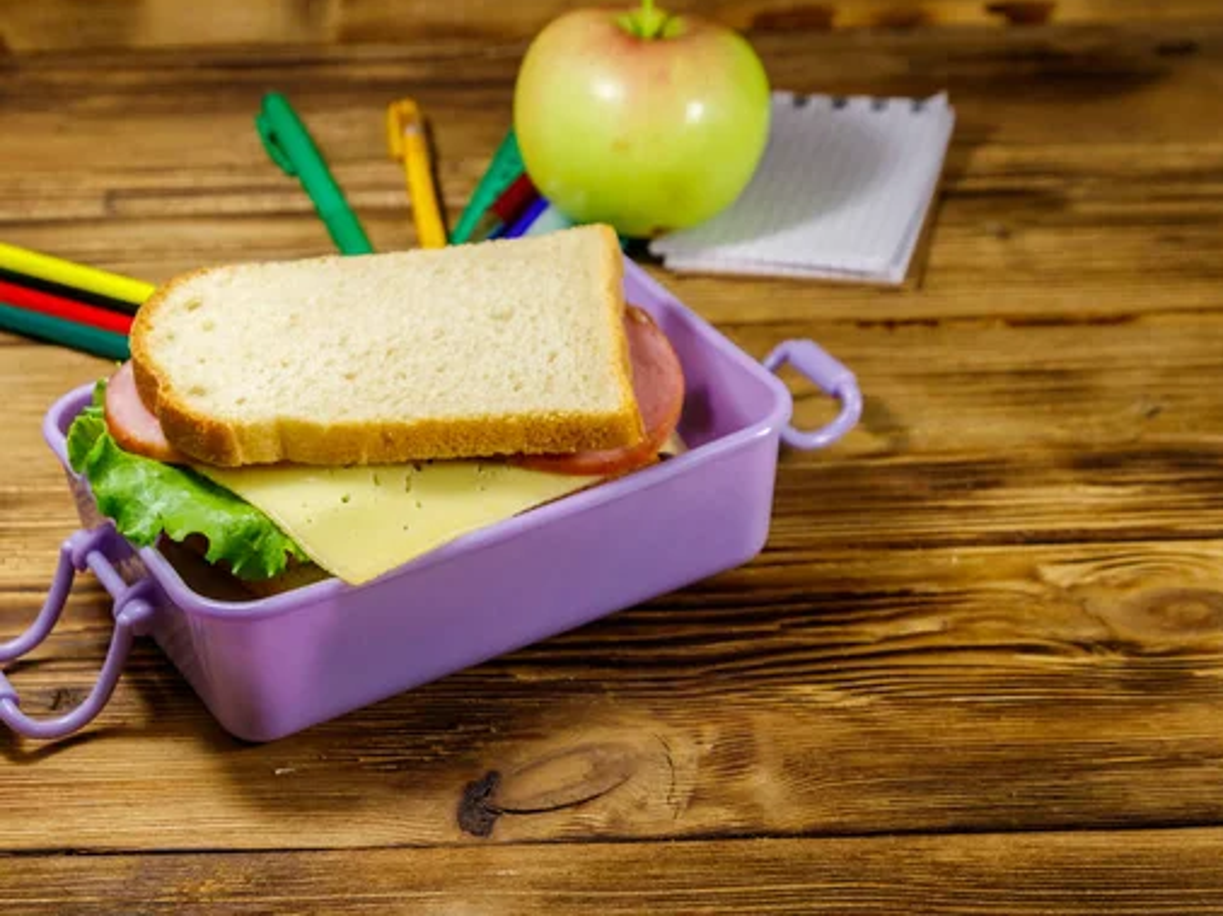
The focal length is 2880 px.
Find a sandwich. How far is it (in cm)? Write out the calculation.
Position in the image: (373, 404)
Edges: (73, 462), (673, 351)
Size in pixels = sqrt((673 - 73)^2 + (462 - 351)^2) = 610 px
Real size: about 15.0 cm
Distance = focal length * real size / size in pixels = 2880 * 15.0 / 610 = 70.8 cm
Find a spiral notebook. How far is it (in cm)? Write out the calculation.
Position in the image: (827, 194)
Edges: (677, 271), (953, 124)
Size in pixels = sqrt((953 - 677)^2 + (271 - 124)^2) = 313 px
Real size: about 10.1 cm
Distance = focal length * real size / size in pixels = 2880 * 10.1 / 313 = 92.9 cm
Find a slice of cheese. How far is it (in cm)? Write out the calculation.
Position in the image: (392, 503)
Edges: (204, 474), (682, 450)
Size in pixels = sqrt((682 - 204)^2 + (474 - 450)^2) = 479 px
Real size: about 11.5 cm
Distance = focal length * real size / size in pixels = 2880 * 11.5 / 479 = 69.1 cm
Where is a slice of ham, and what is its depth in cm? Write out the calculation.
Position in the image: (651, 399)
Edges: (588, 474), (670, 346)
Size in pixels = sqrt((670 - 588)^2 + (474 - 346)^2) = 152 px
Real size: about 3.9 cm
Distance = focal length * real size / size in pixels = 2880 * 3.9 / 152 = 73.9 cm
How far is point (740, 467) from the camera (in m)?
0.735
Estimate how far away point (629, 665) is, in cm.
74.0
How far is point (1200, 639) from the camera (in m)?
0.754
